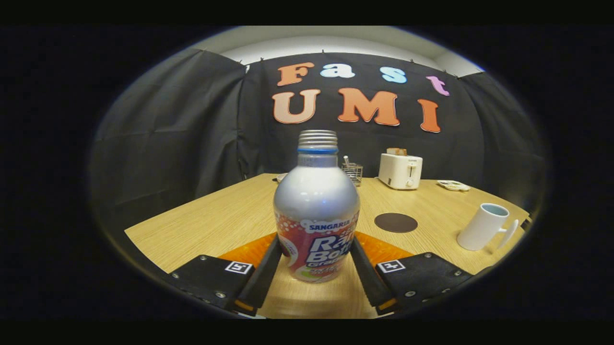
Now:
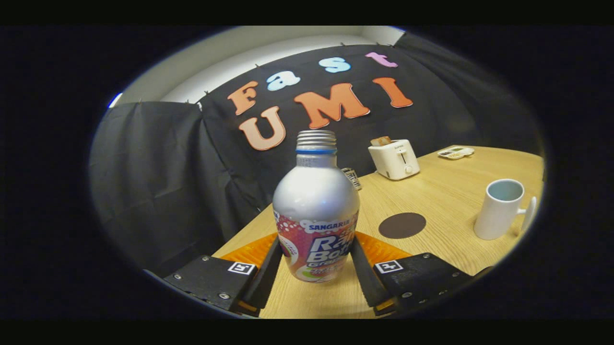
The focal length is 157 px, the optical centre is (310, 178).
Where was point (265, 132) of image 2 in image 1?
[295, 108]
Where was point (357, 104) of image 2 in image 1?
[392, 114]
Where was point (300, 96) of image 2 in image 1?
[345, 89]
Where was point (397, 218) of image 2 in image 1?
[392, 215]
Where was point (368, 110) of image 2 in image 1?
[398, 123]
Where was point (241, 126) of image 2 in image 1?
[274, 96]
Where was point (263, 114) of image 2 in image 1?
[302, 92]
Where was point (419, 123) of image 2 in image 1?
[434, 151]
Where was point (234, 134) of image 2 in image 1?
[264, 101]
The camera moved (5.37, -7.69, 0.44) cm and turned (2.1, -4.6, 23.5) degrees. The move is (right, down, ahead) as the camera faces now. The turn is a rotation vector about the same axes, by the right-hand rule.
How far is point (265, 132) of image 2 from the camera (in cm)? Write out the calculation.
Match in image 1: (295, 108)
Lens distortion: too large to triangulate
Estimated depth ≈ 95.0 cm
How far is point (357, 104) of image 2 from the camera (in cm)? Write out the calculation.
Match in image 1: (392, 114)
Lens distortion: too large to triangulate
Estimated depth ≈ 76.6 cm
